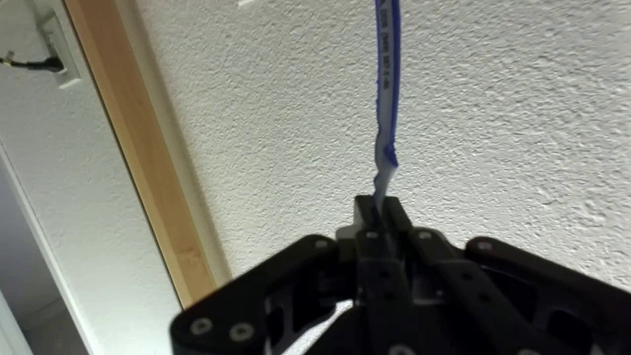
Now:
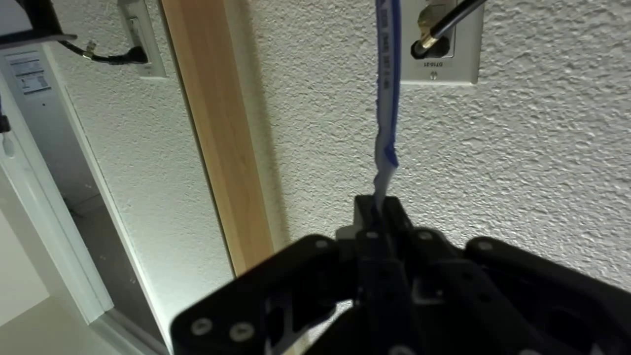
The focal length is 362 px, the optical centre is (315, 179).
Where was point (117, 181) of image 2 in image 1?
[46, 215]
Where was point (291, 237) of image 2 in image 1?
[201, 190]
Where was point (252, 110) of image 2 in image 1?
[149, 77]
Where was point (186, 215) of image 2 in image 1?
[112, 219]
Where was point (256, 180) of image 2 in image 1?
[156, 126]
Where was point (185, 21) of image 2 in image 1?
out of view
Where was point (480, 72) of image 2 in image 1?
out of view
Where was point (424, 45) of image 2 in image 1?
out of view
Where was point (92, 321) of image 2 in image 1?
out of view
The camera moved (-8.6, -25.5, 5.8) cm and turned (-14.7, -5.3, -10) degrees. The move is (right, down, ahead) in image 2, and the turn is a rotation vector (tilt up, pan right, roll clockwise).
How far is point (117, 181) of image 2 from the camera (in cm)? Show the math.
Same point in image 1: (46, 215)
Lens distortion: small
With the camera's turn undone = (46, 215) rotated by (14.7, 5.3, 10) degrees = (95, 80)
Disparity in y = 80 - 181 = -101 px
Pixels from centre = 80 - 179 = -99 px
Depth = (focal length · move down - pixels from centre · move ahead) / disparity = (362 · (-25.5) - (-99) · 5.8) / (-101) = (-9231 - (-574.2)) / (-101) = -8656.8 / (-101) = 85.7 cm
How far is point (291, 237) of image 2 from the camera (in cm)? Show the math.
Same point in image 1: (201, 190)
Lens distortion: small
With the camera's turn undone = (201, 190) rotated by (14.7, 5.3, 10) degrees = (242, 79)
Disparity in y = 79 - 237 = -158 px
Pixels from centre = 79 - 179 = -100 px
Depth = (focal length · move down - pixels from centre · move ahead) / disparity = (362 · (-25.5) - (-100) · 5.8) / (-158) = (-9231 - (-580)) / (-158) = -8651 / (-158) = 54.8 cm
